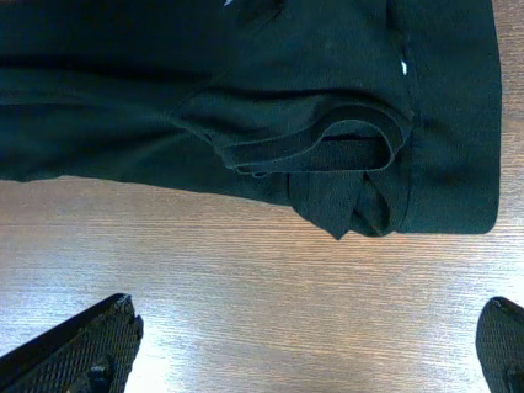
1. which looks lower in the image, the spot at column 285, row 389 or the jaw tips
the spot at column 285, row 389
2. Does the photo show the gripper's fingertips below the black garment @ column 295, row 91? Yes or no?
yes
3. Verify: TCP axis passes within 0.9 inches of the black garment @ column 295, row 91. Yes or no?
yes
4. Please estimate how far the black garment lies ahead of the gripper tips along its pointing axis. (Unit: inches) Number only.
8.0
